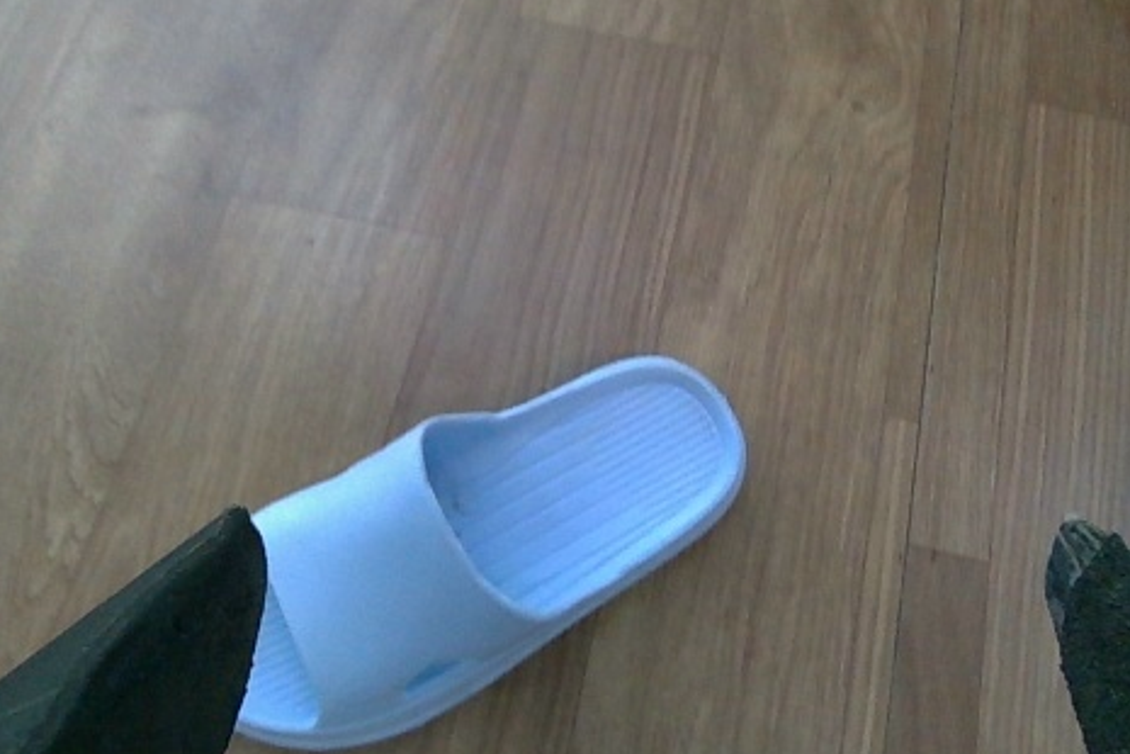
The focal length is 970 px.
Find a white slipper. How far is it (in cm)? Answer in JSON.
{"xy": [428, 567], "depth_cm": 35.2}
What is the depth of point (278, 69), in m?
0.508
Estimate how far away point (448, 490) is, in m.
0.407
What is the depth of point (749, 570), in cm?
41.7
